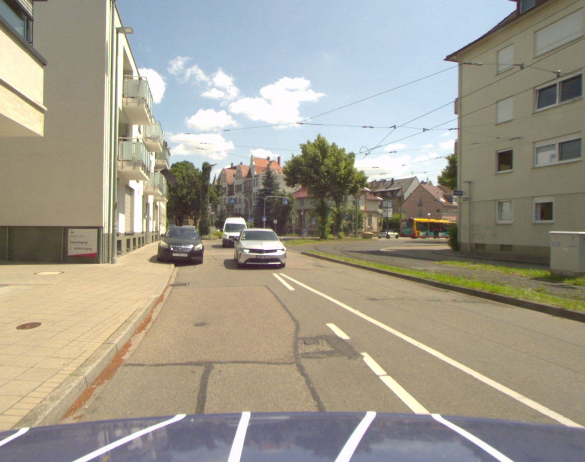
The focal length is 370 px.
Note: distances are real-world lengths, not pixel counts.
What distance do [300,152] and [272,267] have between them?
1201 inches

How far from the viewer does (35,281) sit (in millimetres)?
8839

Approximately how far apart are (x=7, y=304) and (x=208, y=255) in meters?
13.4

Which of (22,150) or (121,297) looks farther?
(22,150)

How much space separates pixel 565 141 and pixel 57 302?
23646 mm

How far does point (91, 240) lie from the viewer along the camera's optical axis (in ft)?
40.8

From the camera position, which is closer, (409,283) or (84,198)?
(409,283)

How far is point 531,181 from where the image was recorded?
869 inches

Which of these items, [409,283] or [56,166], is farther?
[56,166]

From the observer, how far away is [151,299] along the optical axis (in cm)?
827

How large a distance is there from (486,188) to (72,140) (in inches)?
918

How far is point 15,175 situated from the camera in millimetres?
12834

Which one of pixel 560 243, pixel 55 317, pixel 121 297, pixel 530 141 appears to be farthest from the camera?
pixel 530 141

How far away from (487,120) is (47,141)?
24339 mm

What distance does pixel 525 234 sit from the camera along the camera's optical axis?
22535mm

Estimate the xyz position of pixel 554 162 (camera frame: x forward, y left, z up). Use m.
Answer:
(20.97, -13.15, 3.54)

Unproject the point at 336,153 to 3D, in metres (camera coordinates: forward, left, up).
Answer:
(41.04, -4.25, 8.45)

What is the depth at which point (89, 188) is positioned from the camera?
12454mm

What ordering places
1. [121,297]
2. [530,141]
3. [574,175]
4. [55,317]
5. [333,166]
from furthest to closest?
[333,166], [530,141], [574,175], [121,297], [55,317]

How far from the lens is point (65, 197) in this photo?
12618mm

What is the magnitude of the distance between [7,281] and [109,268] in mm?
3514

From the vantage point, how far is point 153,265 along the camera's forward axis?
13789 millimetres

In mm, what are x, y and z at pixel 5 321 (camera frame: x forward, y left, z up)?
(5232, 4523, -1416)
